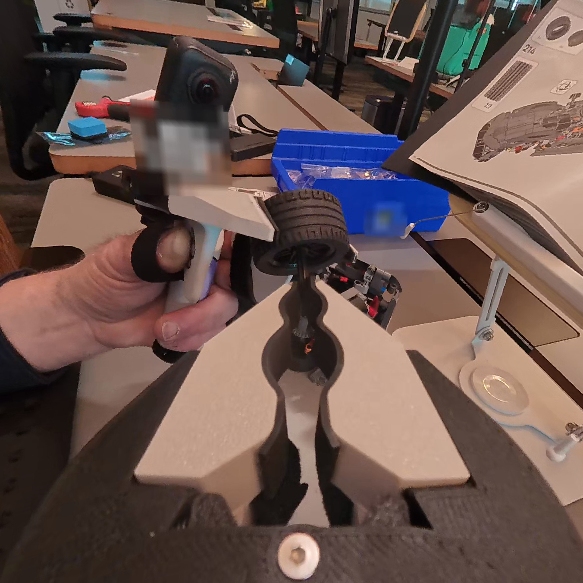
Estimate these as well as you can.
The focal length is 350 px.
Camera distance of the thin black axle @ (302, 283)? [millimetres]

130 mm

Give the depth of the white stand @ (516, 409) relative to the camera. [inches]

13.6 in

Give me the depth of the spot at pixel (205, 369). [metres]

0.087 m

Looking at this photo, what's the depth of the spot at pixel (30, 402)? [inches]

11.4 in

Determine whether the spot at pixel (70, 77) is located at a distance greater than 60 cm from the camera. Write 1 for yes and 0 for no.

1

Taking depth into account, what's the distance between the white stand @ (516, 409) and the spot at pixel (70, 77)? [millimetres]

1305 mm

